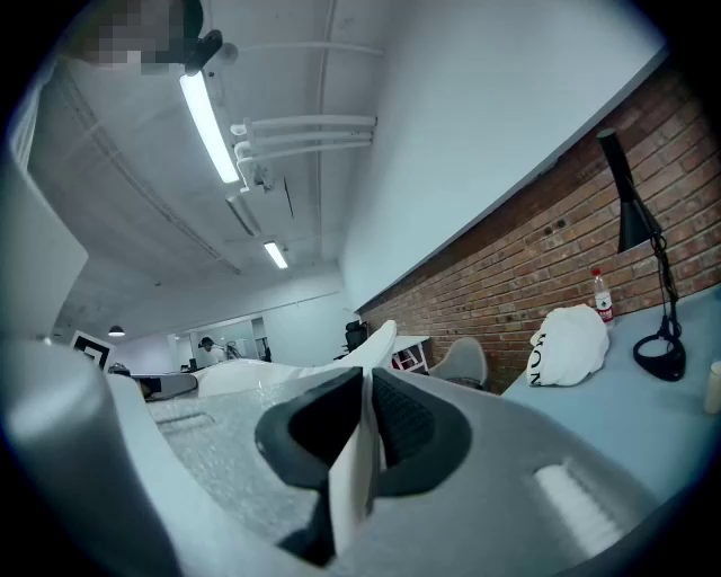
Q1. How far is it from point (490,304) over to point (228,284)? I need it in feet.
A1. 18.9 ft

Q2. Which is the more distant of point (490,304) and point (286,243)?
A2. I think point (286,243).

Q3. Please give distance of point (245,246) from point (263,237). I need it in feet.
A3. Looks like 2.8 ft.

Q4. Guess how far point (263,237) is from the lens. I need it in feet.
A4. The camera is 9.7 ft from point (263,237).

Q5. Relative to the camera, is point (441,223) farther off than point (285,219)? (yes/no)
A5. no

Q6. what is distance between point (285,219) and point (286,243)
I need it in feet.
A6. Best guess: 4.5 ft.

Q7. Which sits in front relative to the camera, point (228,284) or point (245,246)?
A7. Point (245,246) sits closer.

